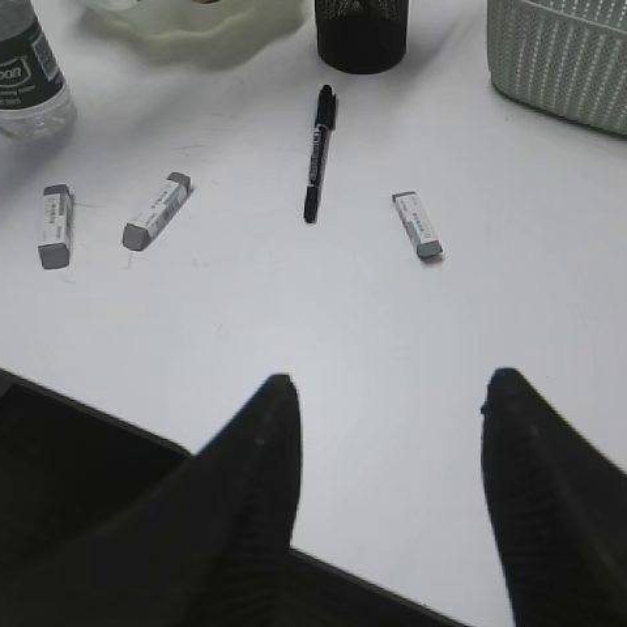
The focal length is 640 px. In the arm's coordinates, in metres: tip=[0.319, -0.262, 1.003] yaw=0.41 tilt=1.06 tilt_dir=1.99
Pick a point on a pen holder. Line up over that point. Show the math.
Pen holder: at (361, 32)
Going straight down, the gripper lands at: (394, 625)
Gap right in the picture: about -0.021 m
Gap up in the picture: about 0.393 m
Picture right, in the arm's axes = (cos(yaw), sin(yaw)) = (cos(0.41), sin(0.41)) = (0.917, 0.399)
Picture up, in the arm's axes = (-sin(yaw), cos(yaw)) = (-0.399, 0.917)
Move = gap right * picture right + gap up * picture up = -0.021 * (0.917, 0.399) + 0.393 * (-0.399, 0.917) = (-0.176, 0.352) m
Goal = tip + move = (0.319, -0.262) + (-0.176, 0.352) = (0.143, 0.090) m
Distance to move = sqrt((-0.176)^2 + 0.352^2) = 0.394 m
Lined up before moving (within 0.02 m)? 0.394 >= 0.02, so no
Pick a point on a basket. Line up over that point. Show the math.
Basket: at (572, 59)
Going straight down, the gripper lands at: (394, 625)
Gap right in the picture: about 0.126 m
Gap up in the picture: about 0.337 m
Picture right, in the arm's axes = (cos(yaw), sin(yaw)) = (cos(0.41), sin(0.41)) = (0.917, 0.399)
Picture up, in the arm's axes = (-sin(yaw), cos(yaw)) = (-0.399, 0.917)
Move = gap right * picture right + gap up * picture up = 0.126 * (0.917, 0.399) + 0.337 * (-0.399, 0.917) = (-0.019, 0.359) m
Goal = tip + move = (0.319, -0.262) + (-0.019, 0.359) = (0.300, 0.097) m
Distance to move = sqrt((-0.019)^2 + 0.359^2) = 0.360 m
Lined up before moving (within 0.02 m)? 0.360 >= 0.02, so no
